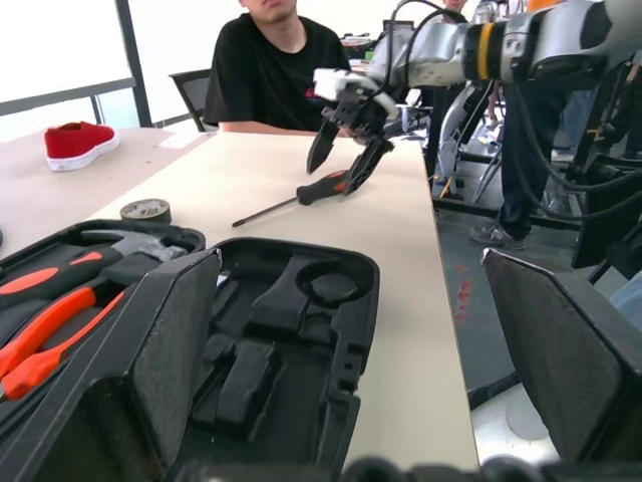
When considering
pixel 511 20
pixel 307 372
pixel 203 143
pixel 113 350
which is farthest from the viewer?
pixel 203 143

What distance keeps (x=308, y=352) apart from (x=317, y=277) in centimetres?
7.4

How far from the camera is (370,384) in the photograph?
0.791 ft

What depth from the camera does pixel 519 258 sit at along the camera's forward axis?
0.286ft

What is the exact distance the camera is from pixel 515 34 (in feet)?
1.190

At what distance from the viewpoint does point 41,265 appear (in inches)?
12.42

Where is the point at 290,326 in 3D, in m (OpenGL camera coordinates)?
(-0.019, -0.054, -0.257)

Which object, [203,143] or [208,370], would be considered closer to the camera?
[208,370]

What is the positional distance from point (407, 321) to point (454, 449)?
0.333 ft

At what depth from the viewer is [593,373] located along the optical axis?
63 millimetres

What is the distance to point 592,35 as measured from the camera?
0.314 m

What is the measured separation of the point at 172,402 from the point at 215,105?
110.2cm

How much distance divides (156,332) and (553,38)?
404mm

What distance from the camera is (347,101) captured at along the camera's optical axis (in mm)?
427

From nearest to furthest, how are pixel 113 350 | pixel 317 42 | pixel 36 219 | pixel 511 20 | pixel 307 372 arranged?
pixel 113 350 < pixel 307 372 < pixel 511 20 < pixel 36 219 < pixel 317 42

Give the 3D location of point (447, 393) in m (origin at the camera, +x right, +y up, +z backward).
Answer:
(0.076, -0.089, -0.236)

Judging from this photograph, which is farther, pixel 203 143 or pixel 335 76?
pixel 203 143

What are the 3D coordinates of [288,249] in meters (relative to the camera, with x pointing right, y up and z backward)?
(-0.027, -0.005, -0.335)

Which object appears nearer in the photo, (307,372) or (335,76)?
(307,372)

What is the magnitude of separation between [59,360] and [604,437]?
0.828ft

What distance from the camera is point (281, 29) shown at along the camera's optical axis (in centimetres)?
95.2

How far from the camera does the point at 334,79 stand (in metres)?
0.423

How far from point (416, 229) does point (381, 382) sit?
0.698 feet
